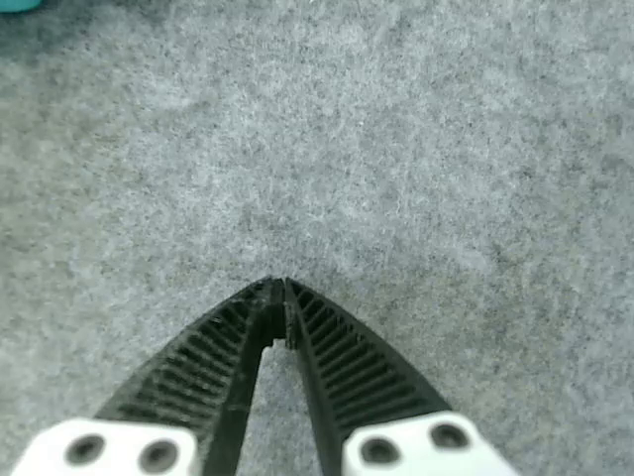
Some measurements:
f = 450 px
<question>Find the distance between pixel (607, 297) and the camera. Answer in millimetres. Return JSON.</question>
<answer>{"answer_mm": 168}</answer>
<question>Distance of pixel (516, 234) relative to pixel (170, 231), in millimetres? Return JSON.</question>
<answer>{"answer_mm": 130}</answer>
<question>What's the depth to pixel (28, 92), in millimetres? Return JSON.</question>
<answer>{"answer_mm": 172}</answer>
<question>Give me the range from the camera to pixel (108, 80). Answer in millimetres. Return JSON.</question>
<answer>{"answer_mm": 173}</answer>
<question>Checking: how far is pixel (93, 327) from my camera right now, in millimetres? Return JSON.</question>
<answer>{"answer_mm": 168}</answer>
<question>What's the distance to pixel (516, 234) from the camera position, in millimetres? Return JSON.</question>
<answer>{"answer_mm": 170}</answer>
